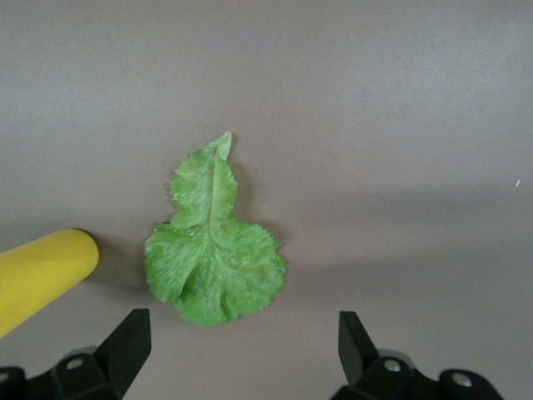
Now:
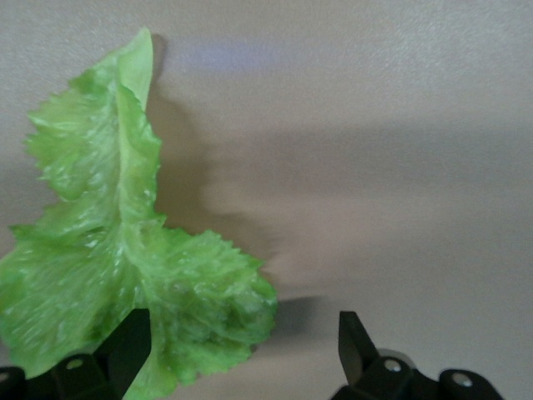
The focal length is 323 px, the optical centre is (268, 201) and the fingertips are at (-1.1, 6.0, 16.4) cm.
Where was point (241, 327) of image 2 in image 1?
[266, 283]
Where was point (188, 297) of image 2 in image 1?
[239, 265]
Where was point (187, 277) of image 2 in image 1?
[240, 252]
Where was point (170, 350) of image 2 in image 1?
[226, 297]
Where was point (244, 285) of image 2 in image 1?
[269, 259]
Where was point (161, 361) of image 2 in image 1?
[221, 304]
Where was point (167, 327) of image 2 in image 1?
[226, 282]
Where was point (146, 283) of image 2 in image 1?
[217, 256]
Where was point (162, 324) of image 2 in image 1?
[223, 280]
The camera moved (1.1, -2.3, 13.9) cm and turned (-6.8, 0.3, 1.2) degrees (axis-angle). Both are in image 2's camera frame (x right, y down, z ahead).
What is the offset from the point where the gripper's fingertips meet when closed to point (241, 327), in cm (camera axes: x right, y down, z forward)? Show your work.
Match in image 1: (266, 283)
Lens distortion: small
With the camera's turn undone = (266, 283) rotated by (6.8, -0.3, -1.2) degrees = (266, 243)
Parallax in y = 243 − 327 = -84 px
Pixels from centre = 243 − 201 = 42 px
Depth = (focal length × move down − pixels from centre × move ahead) / parallax = (323 × (-2.3) − 42 × 13.9) / (-84) = (-742.9 − 583.8) / (-84) = -1326.7 / (-84) = 15.8 cm
Right of the camera = (x − centre x) × depth / focal length = (241 − 268) × 15.8 / 323 = -1.3 cm
Down from the camera = (y − centre y) × depth / focal length = (327 − 201) × 15.8 / 323 = 6.2 cm
From the fingertips = (right, down, depth) − fingertips = (-1.3, 6.2, 15.8) − (-1.1, 6.0, 16.4) = (-0.2, 0.2, -0.6) cm
If I closed now, would that point be between the fingertips? yes
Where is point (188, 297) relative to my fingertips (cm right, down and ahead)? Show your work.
Match in image 1: (239, 265)
Lens distortion: small
With the camera's turn undone = (239, 265) rotated by (6.8, -0.3, -1.2) degrees = (239, 227)
Parallax in y = 227 − 297 = -70 px
Pixels from centre = 227 − 201 = 26 px
Depth = (focal length × move down − pixels from centre × move ahead) / parallax = (323 × (-2.3) − 26 × 13.9) / (-70) = (-742.9 − 361.4) / (-70) = -1104.3 / (-70) = 15.8 cm
Right of the camera = (x − centre x) × depth / focal length = (188 − 268) × 15.8 / 323 = -3.9 cm
Down from the camera = (y − centre y) × depth / focal length = (297 − 201) × 15.8 / 323 = 4.7 cm
From the fingertips = (right, down, depth) − fingertips = (-3.9, 4.7, 15.8) − (-1.1, 6.0, 16.4) = (-2.8, -1.3, -0.6) cm
If I closed now, would that point be between the fingertips? maybe
